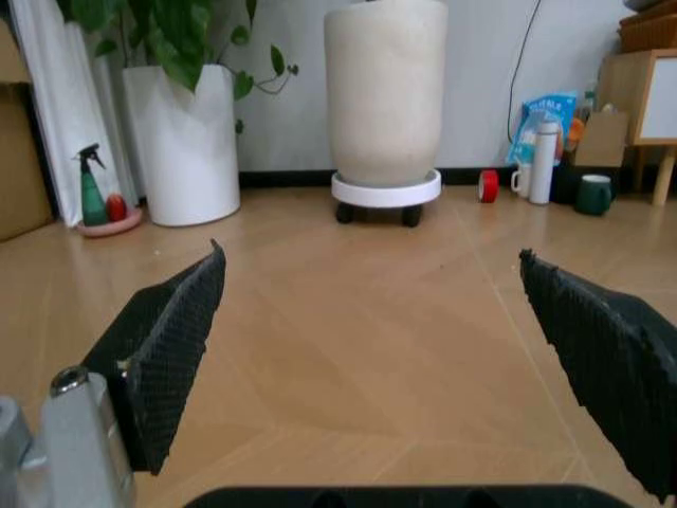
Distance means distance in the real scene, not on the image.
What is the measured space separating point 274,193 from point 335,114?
22.92 inches

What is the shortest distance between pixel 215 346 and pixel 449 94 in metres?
1.293

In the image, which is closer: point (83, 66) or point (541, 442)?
point (541, 442)

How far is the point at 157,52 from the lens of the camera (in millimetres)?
1036

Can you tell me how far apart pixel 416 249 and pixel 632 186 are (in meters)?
1.068

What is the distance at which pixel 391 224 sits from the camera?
119.1cm

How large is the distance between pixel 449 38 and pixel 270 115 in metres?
0.841

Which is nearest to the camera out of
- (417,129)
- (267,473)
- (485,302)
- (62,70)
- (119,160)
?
(267,473)

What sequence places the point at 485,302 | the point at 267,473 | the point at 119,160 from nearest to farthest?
the point at 267,473
the point at 485,302
the point at 119,160

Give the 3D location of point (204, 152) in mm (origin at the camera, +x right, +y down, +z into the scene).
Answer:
(-469, -279, 1233)

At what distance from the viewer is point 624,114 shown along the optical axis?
1148mm

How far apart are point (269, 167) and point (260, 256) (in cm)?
79.6

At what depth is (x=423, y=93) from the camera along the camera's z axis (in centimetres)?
104.7

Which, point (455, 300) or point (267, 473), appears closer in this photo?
point (267, 473)

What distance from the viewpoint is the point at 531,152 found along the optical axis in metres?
1.332

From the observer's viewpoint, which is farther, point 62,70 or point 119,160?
point 119,160

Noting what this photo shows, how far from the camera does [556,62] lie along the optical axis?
4.577ft

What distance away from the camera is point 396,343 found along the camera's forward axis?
0.647 meters

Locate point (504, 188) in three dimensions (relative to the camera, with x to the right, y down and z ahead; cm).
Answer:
(73.9, -22.1, 149.4)

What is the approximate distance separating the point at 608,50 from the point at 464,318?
1.269m

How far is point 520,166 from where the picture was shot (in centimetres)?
135.5

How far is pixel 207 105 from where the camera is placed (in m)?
1.204

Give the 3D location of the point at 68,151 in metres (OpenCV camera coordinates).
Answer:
(-0.988, -0.290, 1.258)
